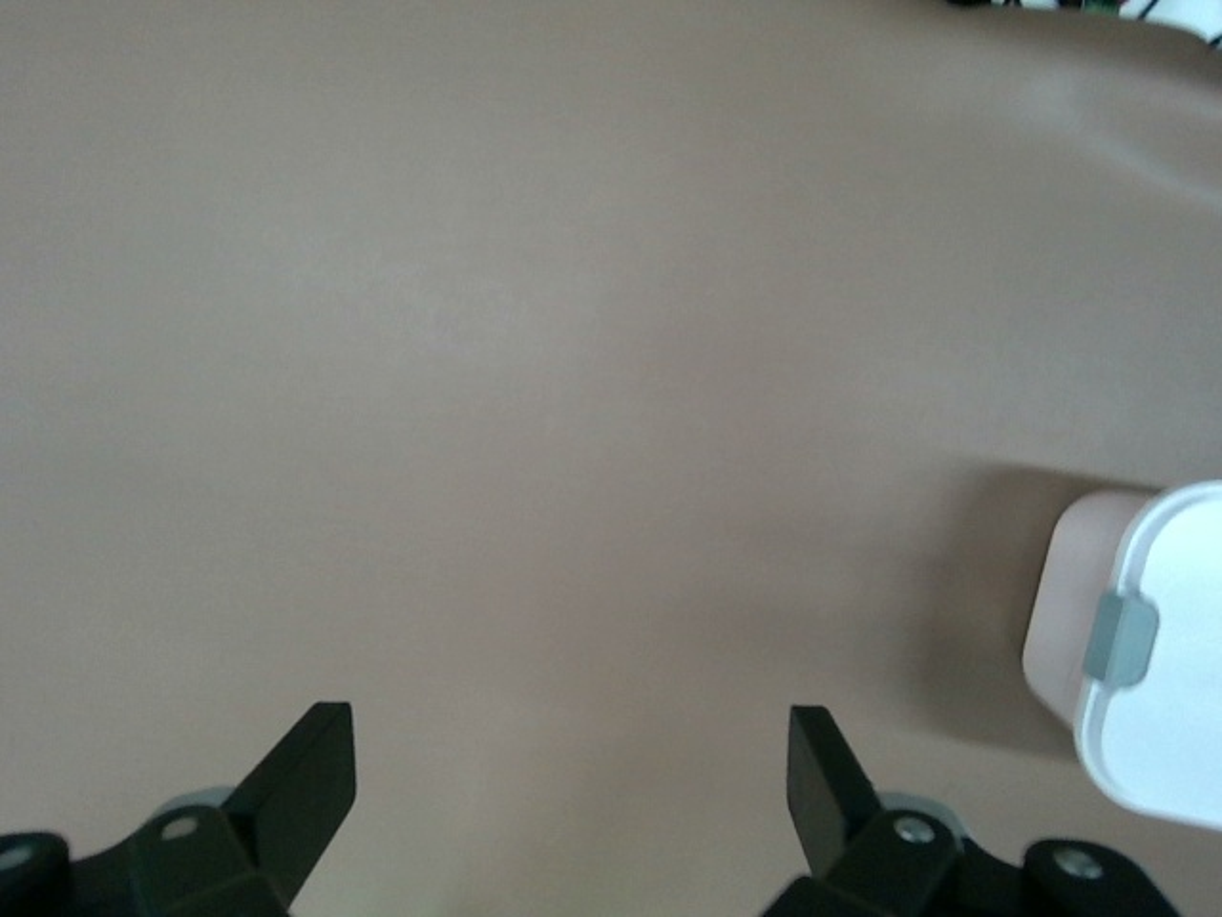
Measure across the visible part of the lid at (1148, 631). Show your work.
Real size ≈ 22.4 cm
Opposite edges: (1148, 505), (1148, 812)
Apparent size = 812 - 505 = 307 px
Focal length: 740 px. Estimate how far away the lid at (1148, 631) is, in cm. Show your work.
Distance = focal length · real size / apparent size = 740 · 22.4 / 307 = 54.0 cm
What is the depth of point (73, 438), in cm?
67.0
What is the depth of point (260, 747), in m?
0.690
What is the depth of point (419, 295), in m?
0.649
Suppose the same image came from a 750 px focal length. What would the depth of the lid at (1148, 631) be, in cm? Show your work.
Distance = focal length · real size / apparent size = 750 · 22.4 / 307 = 54.7 cm
